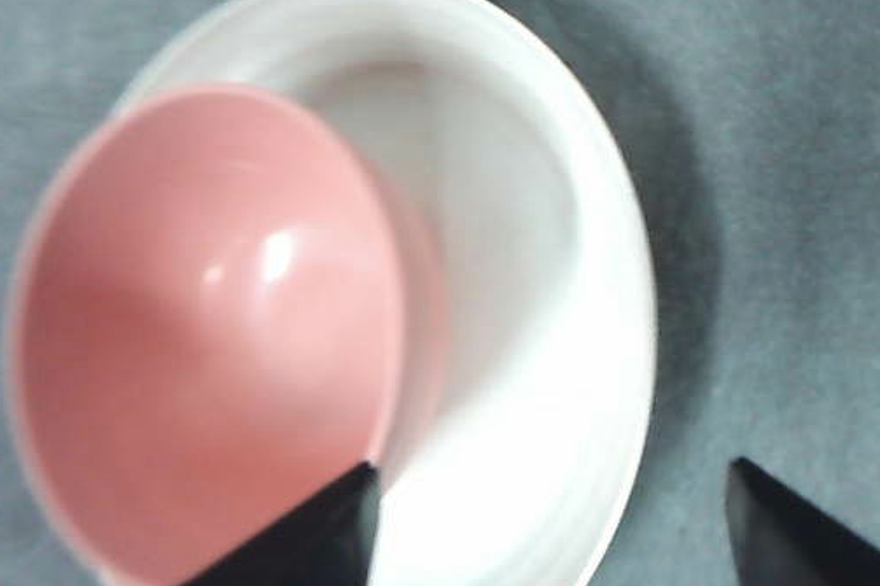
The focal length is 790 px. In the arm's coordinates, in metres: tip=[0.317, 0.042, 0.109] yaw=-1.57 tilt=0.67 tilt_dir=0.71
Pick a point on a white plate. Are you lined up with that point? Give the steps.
White plate: pixel (474, 119)
Going straight down, the gripper lands at: (700, 452)
Gap right in the image ≈ -0.059 m
Gap up in the image ≈ 0.089 m
Image right, in the arm's axes = (cos(yaw), sin(yaw)) = (cos(-1.57), sin(-1.57)) = (0.001, -1.000)
Image up, in the arm's axes = (-sin(yaw), cos(yaw)) = (1.000, 0.001)
Move = gap right × image right + gap up × image up = -0.059 × (0.001, -1.000) + 0.089 × (1.000, 0.001) = (0.089, 0.059) m
Goal = tip + move = (0.317, 0.042) + (0.089, 0.059) = (0.406, 0.101) m
Distance to move = √(0.089² + 0.059²) = 0.107 m
Lined up (within 0.02 m)? 0.107 ≥ 0.02, so no
